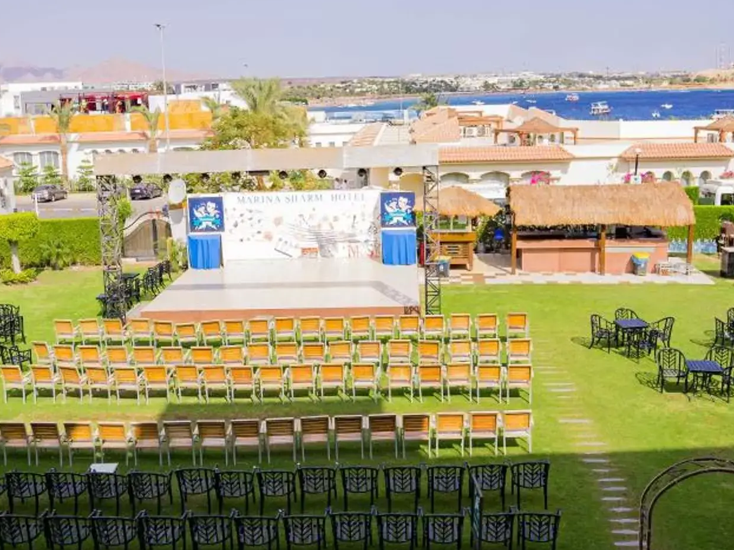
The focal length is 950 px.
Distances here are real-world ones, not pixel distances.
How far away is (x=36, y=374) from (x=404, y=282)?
1112 centimetres

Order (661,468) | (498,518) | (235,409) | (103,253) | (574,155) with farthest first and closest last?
(574,155), (103,253), (235,409), (661,468), (498,518)

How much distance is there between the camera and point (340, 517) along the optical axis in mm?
11493

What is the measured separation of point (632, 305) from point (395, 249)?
24.5 feet

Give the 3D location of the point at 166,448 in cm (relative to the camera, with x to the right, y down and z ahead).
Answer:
(-300, 259, 1440)

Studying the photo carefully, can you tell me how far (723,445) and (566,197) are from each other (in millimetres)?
15387

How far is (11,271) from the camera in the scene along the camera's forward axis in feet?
103

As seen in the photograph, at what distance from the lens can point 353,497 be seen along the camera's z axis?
1344cm

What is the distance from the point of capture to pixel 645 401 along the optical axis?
57.1 feet

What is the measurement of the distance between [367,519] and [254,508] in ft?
7.49

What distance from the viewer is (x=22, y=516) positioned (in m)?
12.4

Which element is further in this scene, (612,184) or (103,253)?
(612,184)

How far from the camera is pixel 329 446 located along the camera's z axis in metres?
14.7

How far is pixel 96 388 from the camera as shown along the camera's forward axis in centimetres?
1832

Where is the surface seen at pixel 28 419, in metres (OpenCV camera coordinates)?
(-6.08, 2.59, 17.29)

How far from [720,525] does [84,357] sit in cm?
1263

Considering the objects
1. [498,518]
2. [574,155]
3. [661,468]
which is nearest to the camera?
[498,518]

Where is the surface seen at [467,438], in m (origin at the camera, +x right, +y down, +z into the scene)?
(1.58, 2.55, 14.93)

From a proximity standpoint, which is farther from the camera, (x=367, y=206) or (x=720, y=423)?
(x=367, y=206)

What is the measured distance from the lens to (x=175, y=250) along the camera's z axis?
31239 millimetres

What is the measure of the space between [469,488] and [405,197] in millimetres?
16780

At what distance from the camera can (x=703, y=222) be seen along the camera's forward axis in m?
35.0
